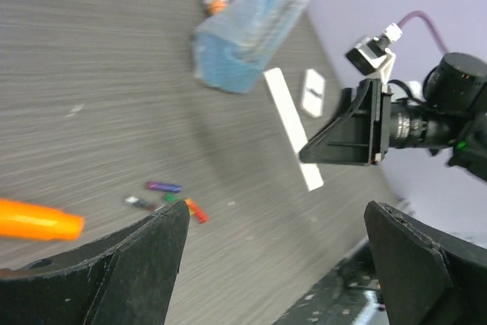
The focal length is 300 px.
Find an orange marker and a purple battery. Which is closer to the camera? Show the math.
Orange marker: pixel (24, 220), depth ≈ 27.7 cm
Purple battery: pixel (155, 186), depth ≈ 39.4 cm
Depths: 27.7 < 39.4
Answer: orange marker
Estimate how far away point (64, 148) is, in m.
0.34
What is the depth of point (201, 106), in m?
0.50
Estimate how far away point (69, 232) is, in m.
0.30
